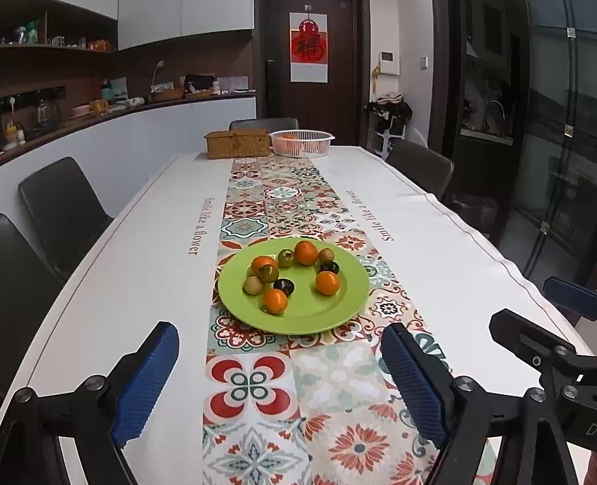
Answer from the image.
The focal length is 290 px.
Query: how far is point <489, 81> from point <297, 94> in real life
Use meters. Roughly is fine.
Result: Roughly 2.0 m in a straight line.
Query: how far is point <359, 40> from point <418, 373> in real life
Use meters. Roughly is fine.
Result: Roughly 2.7 m in a straight line.
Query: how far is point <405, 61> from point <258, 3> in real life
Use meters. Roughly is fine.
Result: Roughly 1.3 m in a straight line.
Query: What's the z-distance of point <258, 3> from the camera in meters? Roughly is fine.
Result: The depth is 1.6 m.
